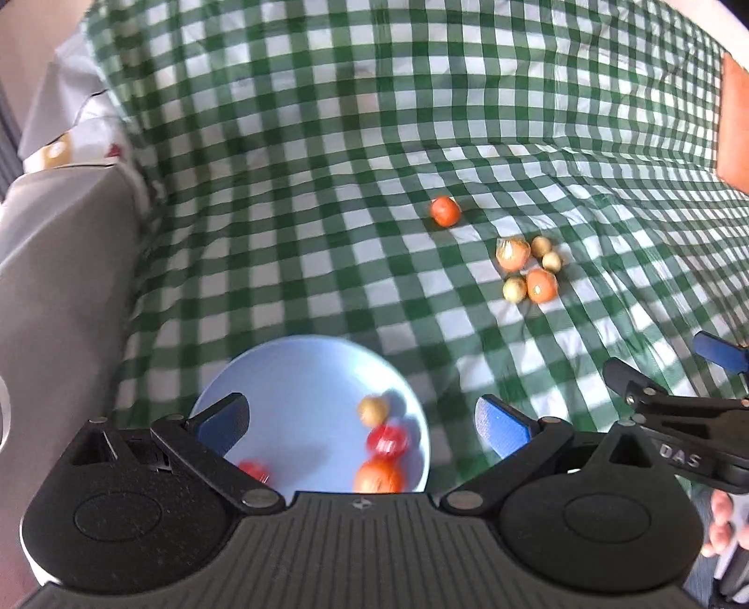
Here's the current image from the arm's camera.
| the green-and-white checked cloth depth | 46.9 cm. |
| the orange fruit near column 445, row 212 z distance from camera | 39.1 cm. |
| the small golden-brown fruit near column 373, row 409 span across | 2.4 cm. |
| the small golden-brown fruit near column 373, row 409 depth value | 26.3 cm. |
| distance from the orange fruit near column 445, row 212 to the green-and-white checked cloth near column 297, row 134 | 25.9 cm. |
